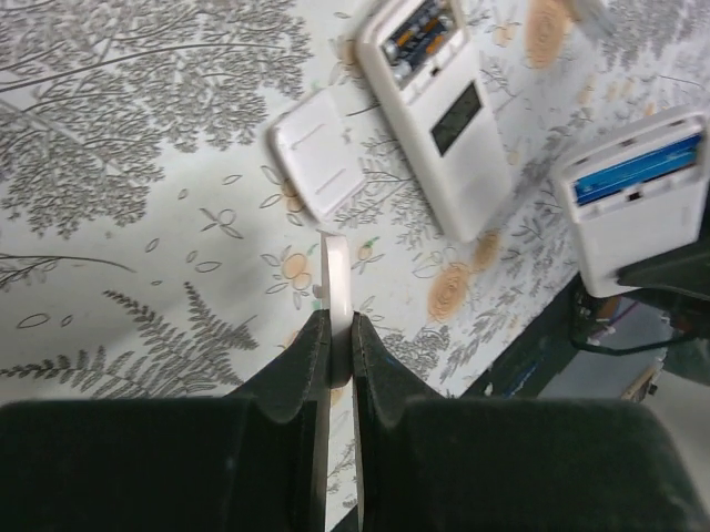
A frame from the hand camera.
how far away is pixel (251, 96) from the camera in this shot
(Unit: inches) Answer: 6.3 inches.
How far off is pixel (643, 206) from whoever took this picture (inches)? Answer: 7.3 inches.
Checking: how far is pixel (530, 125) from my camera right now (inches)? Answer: 11.2 inches.
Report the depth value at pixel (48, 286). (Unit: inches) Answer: 5.5 inches.
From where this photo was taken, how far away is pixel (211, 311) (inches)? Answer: 7.1 inches.
